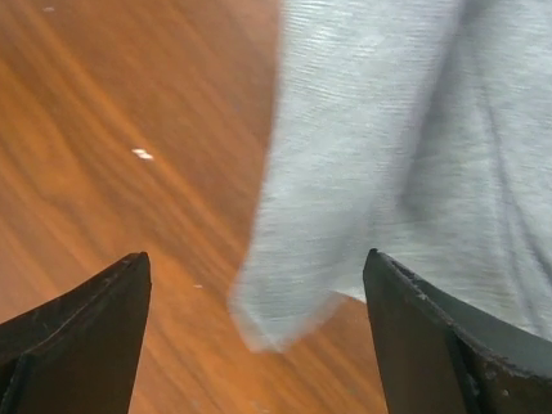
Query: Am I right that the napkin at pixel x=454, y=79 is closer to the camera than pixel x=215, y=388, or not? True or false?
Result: true
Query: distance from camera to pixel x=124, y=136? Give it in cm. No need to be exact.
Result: 22 centimeters
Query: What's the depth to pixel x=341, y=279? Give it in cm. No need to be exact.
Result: 20 centimeters
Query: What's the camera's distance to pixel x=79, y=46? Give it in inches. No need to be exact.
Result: 8 inches
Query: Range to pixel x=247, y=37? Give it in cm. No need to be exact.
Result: 18 centimeters
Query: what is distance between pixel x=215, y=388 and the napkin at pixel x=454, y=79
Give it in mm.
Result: 196 millimeters
